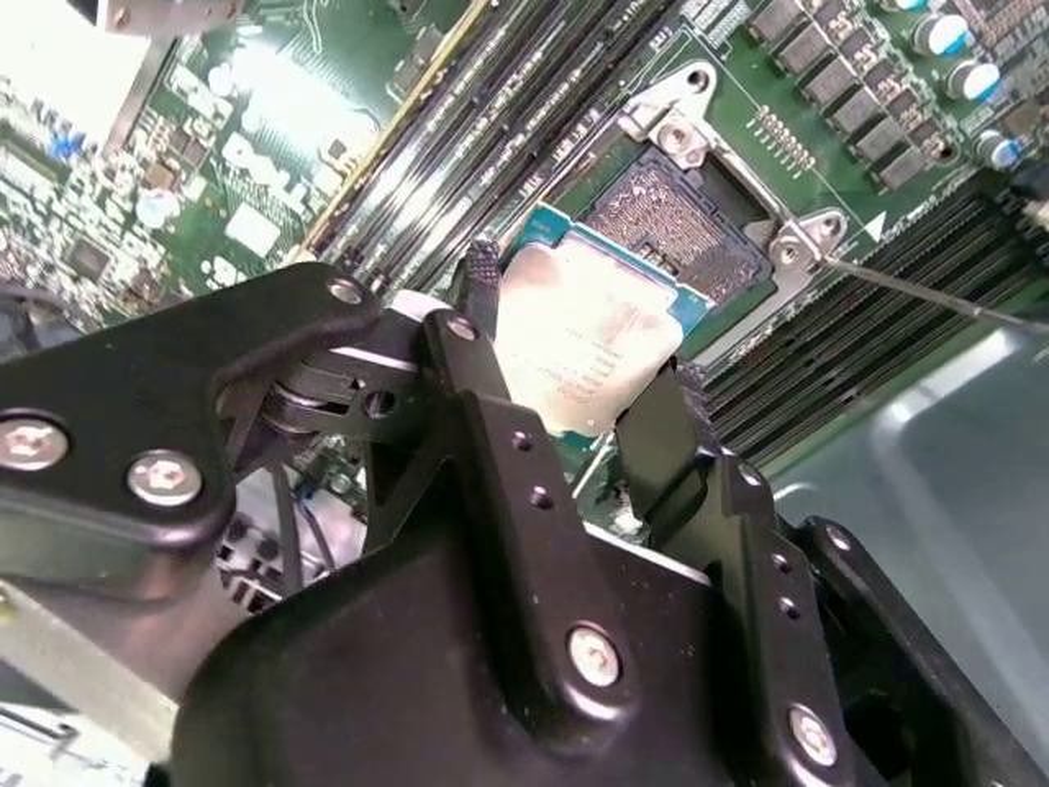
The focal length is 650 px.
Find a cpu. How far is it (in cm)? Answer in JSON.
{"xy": [595, 327], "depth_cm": 14.4}
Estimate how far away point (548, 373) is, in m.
0.152
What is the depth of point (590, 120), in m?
0.170
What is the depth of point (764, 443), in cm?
22.2
